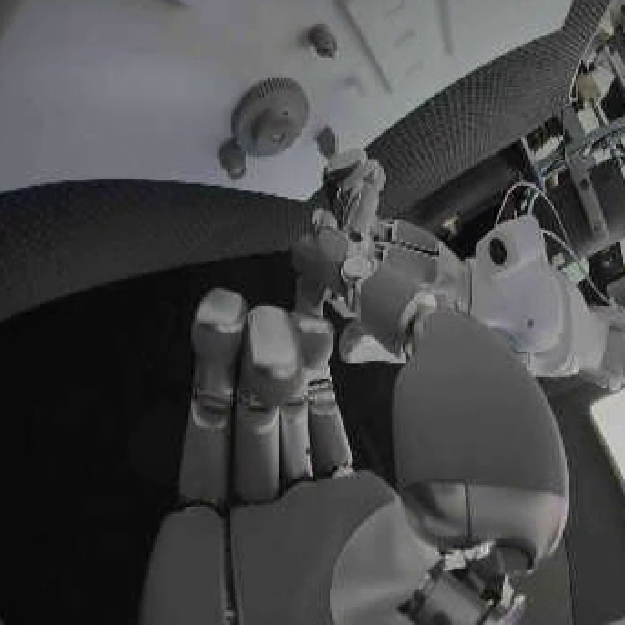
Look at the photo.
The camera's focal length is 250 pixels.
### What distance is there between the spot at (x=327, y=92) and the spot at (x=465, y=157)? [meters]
0.450 m

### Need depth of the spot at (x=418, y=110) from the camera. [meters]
0.247 m

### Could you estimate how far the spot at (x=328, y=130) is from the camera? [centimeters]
21.9 cm

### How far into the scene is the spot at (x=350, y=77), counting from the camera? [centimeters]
17.1 cm

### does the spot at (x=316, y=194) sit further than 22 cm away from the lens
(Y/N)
Y

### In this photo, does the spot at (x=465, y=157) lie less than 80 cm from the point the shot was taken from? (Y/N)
Y

